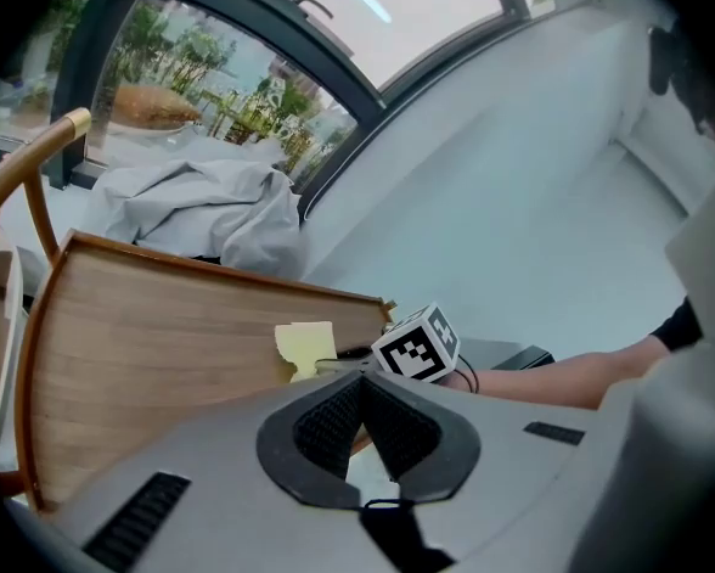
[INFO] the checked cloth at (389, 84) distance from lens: Can't see any checked cloth
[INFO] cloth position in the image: (305, 344)
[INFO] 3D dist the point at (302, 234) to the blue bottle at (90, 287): No blue bottle in this image
